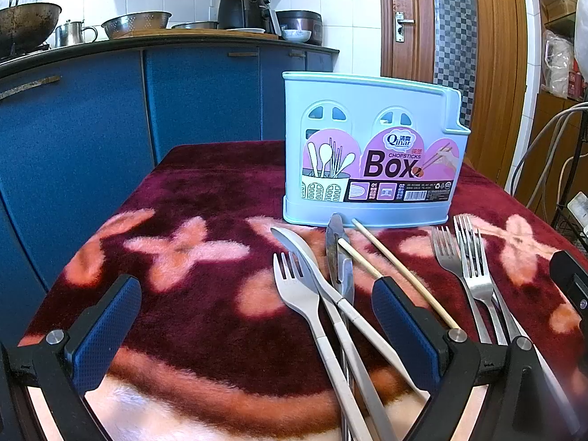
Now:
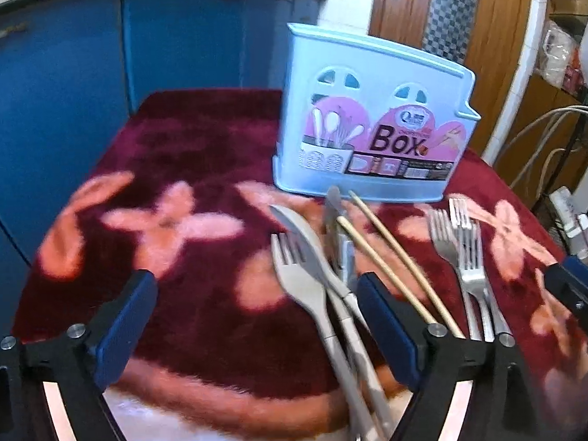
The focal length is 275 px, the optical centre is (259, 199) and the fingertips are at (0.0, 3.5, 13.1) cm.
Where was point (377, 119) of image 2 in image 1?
[366, 146]
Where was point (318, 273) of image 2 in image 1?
[313, 285]
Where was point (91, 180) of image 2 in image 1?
[116, 215]
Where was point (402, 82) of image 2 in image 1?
[385, 108]
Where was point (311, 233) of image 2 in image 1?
[309, 252]
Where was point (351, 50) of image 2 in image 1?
[335, 85]
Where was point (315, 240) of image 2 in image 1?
[312, 257]
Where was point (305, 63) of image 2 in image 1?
[296, 103]
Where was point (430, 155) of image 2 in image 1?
[425, 176]
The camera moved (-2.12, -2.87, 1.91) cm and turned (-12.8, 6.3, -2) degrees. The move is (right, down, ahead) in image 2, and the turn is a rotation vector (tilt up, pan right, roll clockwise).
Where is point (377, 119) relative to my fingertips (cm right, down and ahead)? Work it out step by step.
Match in image 1: (366, 146)
Lens distortion: too large to triangulate
Depth by eye ≈ 19.3 cm
Right of the camera ≈ 9.2 cm
Down from the camera ≈ -6.2 cm
Offset = (right, down, depth) - fingertips = (9.2, -6.2, 19.3) - (0.0, 3.5, 13.1) = (9.2, -9.7, 6.2) cm
Between the fingers? no
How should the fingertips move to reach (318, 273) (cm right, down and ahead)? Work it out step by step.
Match in image 1: (313, 285)
Lens distortion: small
Corrected for the turn = (313, 285) rotated by (12.8, -6.3, 2) degrees = (279, 221)
Parallax in y = 221 - 273 = -52 px
Pixels from centre = 221 - 199 = 22 px
Depth = (focal length × move down - pixels from centre × move ahead) / parallax = (275 × (-2.87) - 22 × 1.91) / (-52) = (-789.25 - 42.02) / (-52) = -831.27 / (-52) = 16.0 cm
Right of the camera ≈ 3.6 cm
Down from the camera ≈ 4.5 cm
Offset = (right, down, depth) - fingertips = (3.6, 4.5, 16.0) - (0.0, 3.5, 13.1) = (3.6, 1.0, 2.9) cm
Between the fingers? no
